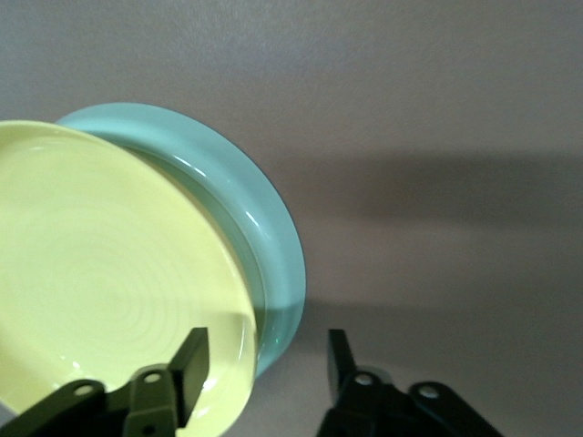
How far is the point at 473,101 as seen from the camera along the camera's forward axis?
14.3 centimetres

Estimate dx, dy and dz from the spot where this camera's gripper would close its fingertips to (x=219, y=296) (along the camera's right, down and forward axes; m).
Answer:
(-0.026, -0.021, 0.013)

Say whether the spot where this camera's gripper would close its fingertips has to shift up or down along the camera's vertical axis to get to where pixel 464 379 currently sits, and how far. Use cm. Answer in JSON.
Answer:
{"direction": "down", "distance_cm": 2.5}

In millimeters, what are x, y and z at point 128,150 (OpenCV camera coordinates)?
(-77, -33, 165)

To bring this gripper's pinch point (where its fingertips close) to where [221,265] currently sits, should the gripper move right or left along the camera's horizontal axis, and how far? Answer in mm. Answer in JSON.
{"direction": "left", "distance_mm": 24}

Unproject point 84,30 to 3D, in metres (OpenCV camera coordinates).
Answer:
(-0.099, -0.089, 0.165)

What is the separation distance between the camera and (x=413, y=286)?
175 millimetres

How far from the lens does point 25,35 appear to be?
0.561 feet

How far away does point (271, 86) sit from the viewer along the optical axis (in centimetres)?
15.7

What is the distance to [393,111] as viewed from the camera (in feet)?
0.494

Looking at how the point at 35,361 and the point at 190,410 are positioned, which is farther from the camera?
the point at 35,361

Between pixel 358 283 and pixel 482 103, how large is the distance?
9.9 centimetres

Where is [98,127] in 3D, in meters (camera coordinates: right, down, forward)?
(-0.096, -0.045, 0.172)

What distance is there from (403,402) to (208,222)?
0.340 feet

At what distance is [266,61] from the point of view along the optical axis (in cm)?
15.4

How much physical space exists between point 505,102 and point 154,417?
165 millimetres

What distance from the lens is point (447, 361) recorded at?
185 mm

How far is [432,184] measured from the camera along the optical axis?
15.7cm

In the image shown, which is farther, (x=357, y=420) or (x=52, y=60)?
(x=52, y=60)

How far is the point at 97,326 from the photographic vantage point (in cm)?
20.7

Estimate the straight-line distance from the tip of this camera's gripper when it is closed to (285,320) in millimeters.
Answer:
26

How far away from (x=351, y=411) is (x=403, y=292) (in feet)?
0.304

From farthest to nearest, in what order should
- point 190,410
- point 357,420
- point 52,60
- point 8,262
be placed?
point 8,262 > point 52,60 > point 190,410 > point 357,420

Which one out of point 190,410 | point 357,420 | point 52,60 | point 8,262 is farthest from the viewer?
point 8,262

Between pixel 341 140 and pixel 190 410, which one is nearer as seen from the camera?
pixel 190 410

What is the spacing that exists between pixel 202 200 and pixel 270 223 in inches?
1.32
